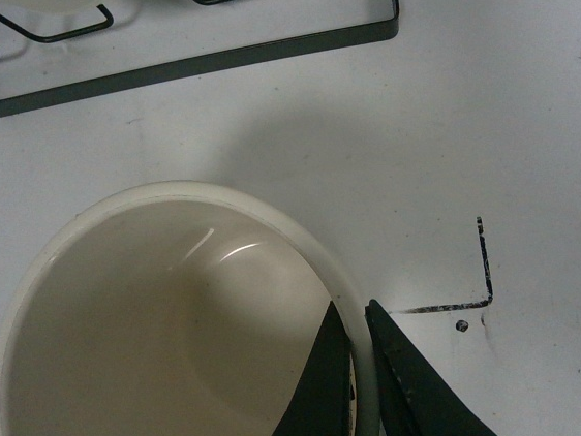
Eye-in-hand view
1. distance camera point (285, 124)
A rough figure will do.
19 centimetres
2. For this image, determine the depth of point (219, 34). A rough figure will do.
20 centimetres
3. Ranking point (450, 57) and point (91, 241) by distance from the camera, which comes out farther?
Point (450, 57)
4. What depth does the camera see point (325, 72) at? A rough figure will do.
19 centimetres
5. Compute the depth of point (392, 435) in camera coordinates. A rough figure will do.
7 centimetres
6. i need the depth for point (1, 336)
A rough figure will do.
9 centimetres
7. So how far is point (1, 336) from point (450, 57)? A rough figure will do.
19 centimetres
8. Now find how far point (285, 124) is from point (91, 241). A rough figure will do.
12 centimetres
